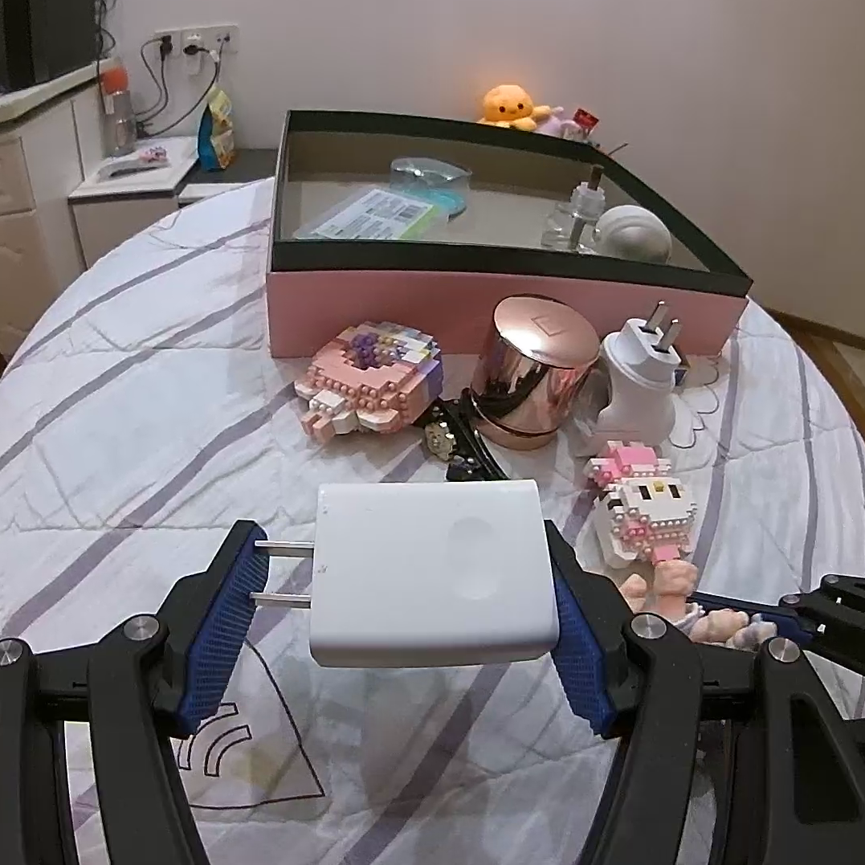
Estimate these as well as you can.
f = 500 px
Does the rose-gold cylindrical container at (537, 360) measure less than 2.6 inches from side to side? (yes/no) Answer: Yes.
How far away from the viewer does the white charger at (422, 573) sit? Use a full sentence. Answer: From the lens, the white charger at (422, 573) is about 4 inches away.
